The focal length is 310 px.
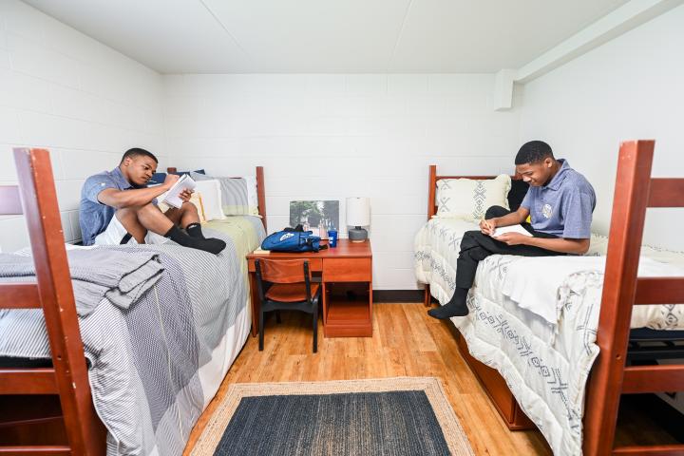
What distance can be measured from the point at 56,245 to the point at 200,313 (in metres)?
0.84

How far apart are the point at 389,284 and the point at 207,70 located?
2.47 meters

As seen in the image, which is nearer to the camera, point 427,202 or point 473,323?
point 473,323

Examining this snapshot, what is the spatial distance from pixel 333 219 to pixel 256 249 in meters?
0.75

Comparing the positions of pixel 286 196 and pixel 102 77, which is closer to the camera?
pixel 102 77

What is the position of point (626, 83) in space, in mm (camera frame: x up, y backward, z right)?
(820, -1755, 1610)

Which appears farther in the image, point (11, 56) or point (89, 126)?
point (89, 126)

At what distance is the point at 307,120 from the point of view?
8.99 ft

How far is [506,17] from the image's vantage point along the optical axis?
5.65ft

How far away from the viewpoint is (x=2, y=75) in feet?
4.74

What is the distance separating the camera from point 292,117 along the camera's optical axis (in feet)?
8.97

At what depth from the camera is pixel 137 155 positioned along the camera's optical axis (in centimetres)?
187

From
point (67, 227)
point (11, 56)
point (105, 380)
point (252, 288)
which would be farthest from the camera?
point (252, 288)

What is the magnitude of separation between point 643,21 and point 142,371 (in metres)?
2.81

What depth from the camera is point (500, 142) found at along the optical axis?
279cm

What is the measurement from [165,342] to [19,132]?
1.29 meters

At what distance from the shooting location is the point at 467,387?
69.1 inches

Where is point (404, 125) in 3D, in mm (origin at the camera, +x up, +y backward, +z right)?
(907, -2754, 553)

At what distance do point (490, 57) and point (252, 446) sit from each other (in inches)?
113

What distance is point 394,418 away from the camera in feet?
5.01

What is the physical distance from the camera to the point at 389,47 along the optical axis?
2.15 m

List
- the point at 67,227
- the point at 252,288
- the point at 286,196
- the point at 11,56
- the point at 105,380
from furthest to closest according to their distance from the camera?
the point at 286,196 → the point at 252,288 → the point at 67,227 → the point at 11,56 → the point at 105,380

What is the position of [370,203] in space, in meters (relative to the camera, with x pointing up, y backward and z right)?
(0.22, -2.82, 0.26)
